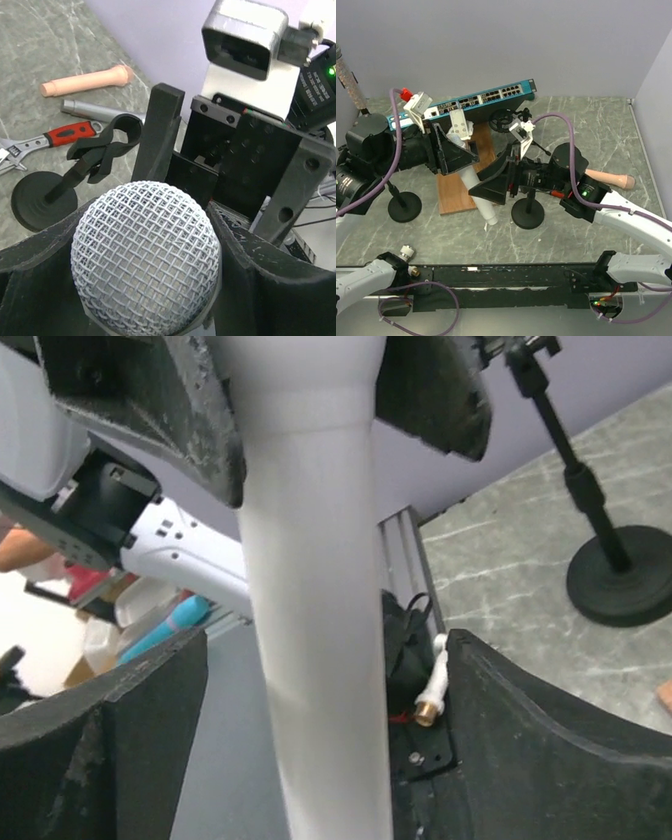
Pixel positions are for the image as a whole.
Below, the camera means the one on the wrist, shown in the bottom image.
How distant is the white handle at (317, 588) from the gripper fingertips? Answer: 29 mm
